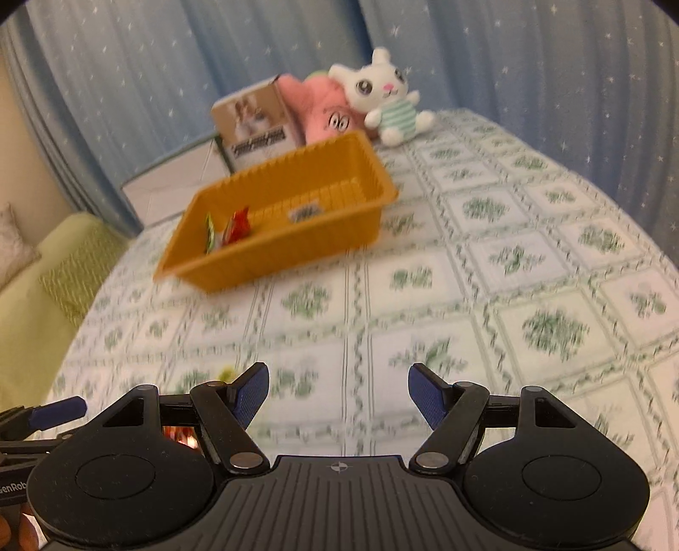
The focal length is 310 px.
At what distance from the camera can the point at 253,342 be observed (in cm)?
28.1

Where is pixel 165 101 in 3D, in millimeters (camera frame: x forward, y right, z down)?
(776, -558, -621)

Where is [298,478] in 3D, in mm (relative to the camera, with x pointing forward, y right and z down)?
(52, -8, 35)

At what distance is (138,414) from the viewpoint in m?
0.073

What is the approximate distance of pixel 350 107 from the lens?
50.5 cm

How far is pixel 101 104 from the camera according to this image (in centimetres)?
82.6

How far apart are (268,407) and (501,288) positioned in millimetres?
209

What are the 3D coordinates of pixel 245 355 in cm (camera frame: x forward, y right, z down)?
(27.3, -8.3, 5.6)

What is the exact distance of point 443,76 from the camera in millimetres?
572

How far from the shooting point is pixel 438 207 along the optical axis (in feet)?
1.130

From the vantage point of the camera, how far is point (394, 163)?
1.506 feet

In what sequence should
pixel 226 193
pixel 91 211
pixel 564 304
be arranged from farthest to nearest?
pixel 91 211 → pixel 226 193 → pixel 564 304

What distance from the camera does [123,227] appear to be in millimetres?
1257

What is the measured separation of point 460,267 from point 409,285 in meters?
0.050

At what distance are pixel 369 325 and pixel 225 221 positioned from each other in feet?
1.060

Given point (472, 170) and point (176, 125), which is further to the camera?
point (176, 125)

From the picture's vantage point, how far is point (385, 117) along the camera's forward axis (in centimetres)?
47.9

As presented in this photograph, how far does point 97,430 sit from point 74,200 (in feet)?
5.926

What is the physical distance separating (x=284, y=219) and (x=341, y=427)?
0.998ft

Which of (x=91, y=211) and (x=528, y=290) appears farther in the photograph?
(x=91, y=211)

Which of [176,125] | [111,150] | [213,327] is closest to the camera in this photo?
[213,327]

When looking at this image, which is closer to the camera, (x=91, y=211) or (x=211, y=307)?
(x=211, y=307)

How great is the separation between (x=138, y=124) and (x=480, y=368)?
125.9 cm
